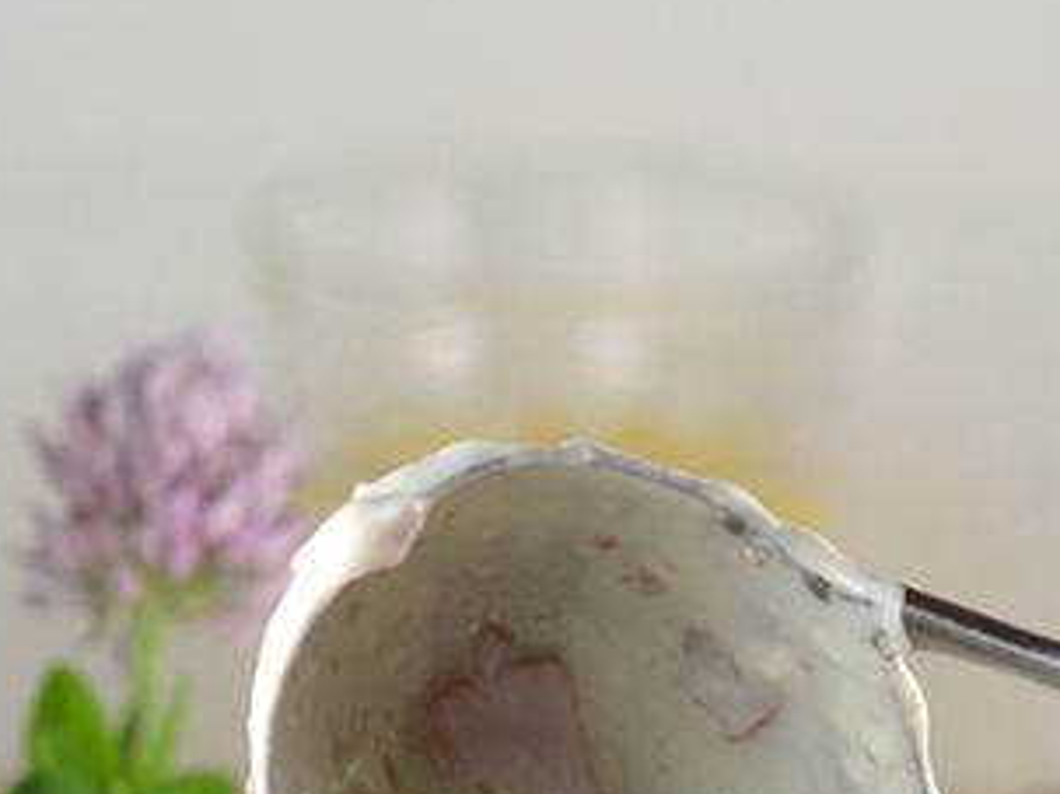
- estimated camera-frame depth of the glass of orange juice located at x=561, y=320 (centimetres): 99.7
